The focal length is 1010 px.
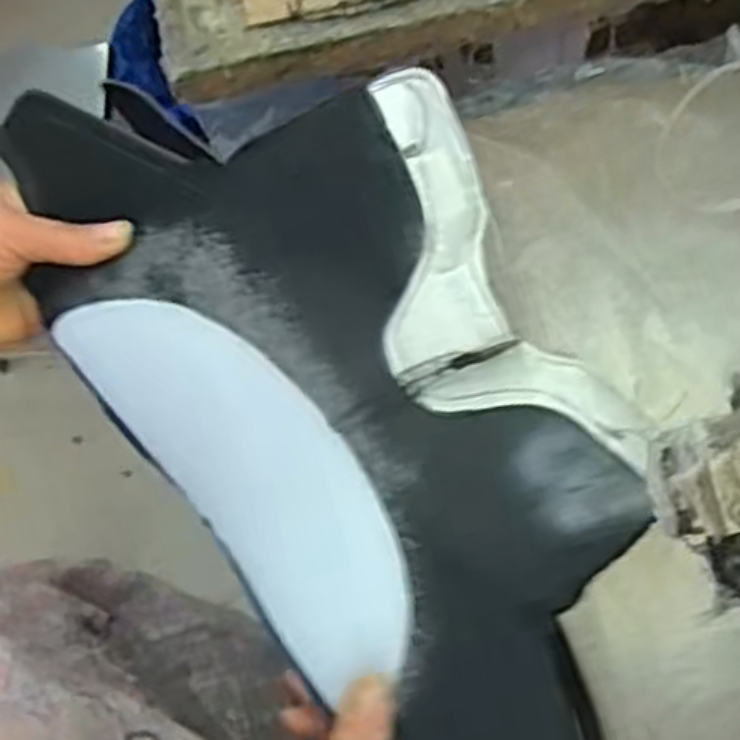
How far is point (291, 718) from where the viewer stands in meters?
0.445

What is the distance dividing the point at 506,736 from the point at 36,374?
1.081 m

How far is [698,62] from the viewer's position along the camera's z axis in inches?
28.05

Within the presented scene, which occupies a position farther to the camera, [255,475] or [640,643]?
[640,643]

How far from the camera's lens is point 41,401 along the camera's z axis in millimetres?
1353

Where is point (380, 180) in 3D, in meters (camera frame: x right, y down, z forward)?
(0.005, -0.086, 0.453)

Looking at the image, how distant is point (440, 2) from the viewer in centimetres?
64.6

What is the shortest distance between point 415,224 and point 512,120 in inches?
12.31

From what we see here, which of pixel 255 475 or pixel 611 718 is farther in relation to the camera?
pixel 611 718

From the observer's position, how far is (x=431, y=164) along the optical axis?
0.451 m

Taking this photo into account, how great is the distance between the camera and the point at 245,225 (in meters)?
0.455

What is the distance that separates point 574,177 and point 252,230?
0.331 metres

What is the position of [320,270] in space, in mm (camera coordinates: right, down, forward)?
(-22, -45, 457)

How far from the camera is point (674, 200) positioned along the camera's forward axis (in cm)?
68.0

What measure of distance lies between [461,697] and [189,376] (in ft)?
0.591

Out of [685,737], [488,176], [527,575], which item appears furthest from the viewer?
[488,176]

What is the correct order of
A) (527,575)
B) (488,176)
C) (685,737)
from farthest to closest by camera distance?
(488,176) > (685,737) > (527,575)

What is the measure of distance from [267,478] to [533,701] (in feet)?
0.484

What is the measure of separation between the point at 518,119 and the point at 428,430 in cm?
35.2

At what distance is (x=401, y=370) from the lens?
0.458 metres

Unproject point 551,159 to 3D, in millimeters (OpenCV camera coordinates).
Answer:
(131, -152, 716)

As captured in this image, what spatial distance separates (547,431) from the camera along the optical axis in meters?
0.459

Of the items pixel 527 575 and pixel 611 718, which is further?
pixel 611 718
